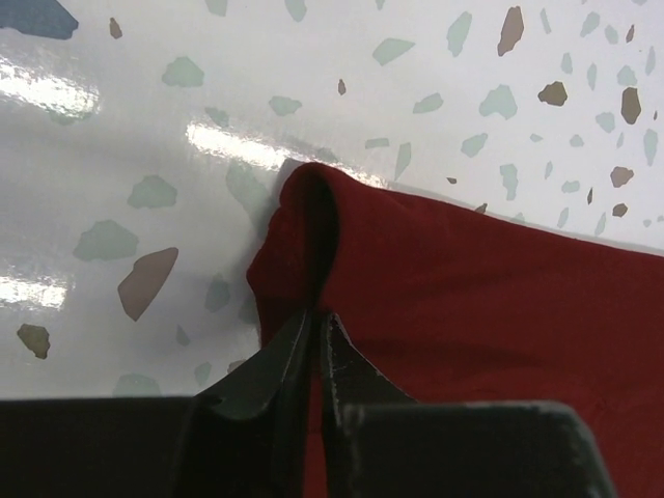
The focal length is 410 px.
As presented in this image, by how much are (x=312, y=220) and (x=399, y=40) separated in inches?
2.95

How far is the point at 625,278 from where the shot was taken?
242mm

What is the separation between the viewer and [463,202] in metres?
0.183

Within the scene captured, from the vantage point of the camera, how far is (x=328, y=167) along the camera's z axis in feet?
0.481

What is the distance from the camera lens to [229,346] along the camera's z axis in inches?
5.96

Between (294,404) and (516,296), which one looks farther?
(516,296)

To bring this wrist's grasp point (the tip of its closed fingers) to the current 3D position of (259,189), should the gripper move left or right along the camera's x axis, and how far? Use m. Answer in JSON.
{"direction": "left", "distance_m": 0.020}

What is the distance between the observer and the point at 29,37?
106 millimetres

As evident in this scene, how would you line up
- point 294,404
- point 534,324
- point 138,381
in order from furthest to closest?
point 534,324, point 138,381, point 294,404

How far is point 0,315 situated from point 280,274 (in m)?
0.085

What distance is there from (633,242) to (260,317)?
236 millimetres

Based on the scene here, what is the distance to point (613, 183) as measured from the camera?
22.7cm

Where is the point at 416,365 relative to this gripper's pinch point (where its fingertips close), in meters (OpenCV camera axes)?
(0.045, 0.029, 0.041)

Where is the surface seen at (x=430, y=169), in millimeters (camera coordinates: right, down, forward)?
(38, -35, 171)

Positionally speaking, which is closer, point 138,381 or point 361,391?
point 361,391

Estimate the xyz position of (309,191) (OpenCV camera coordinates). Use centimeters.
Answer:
(-1.1, -2.2, 14.7)

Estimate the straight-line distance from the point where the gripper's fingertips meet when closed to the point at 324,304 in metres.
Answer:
0.011

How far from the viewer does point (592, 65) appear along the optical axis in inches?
7.76

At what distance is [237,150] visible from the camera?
0.444 ft

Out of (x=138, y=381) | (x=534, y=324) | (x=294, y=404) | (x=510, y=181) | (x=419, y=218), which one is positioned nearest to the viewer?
(x=294, y=404)

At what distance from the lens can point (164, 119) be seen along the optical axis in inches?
4.88

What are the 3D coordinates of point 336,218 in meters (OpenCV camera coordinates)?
(-0.001, -0.013, 0.153)

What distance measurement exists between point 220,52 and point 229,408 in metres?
0.109

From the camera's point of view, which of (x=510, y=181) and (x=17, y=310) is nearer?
(x=17, y=310)

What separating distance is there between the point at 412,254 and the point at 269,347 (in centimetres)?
8.4

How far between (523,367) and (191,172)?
0.199 metres

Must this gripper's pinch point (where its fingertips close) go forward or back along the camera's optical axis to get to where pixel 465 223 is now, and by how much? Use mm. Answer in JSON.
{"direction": "forward", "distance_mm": 32}
